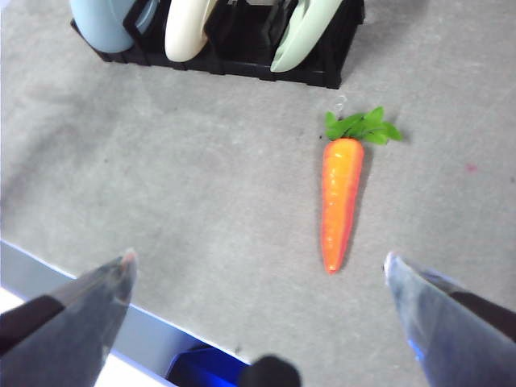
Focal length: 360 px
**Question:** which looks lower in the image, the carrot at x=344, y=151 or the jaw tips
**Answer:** The jaw tips.

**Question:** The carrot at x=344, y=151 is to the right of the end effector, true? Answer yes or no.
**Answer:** Yes.

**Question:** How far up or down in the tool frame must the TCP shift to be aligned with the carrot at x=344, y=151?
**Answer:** Down 0.9 in.

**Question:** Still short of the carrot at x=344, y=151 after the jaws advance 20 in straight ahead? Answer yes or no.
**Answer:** No.

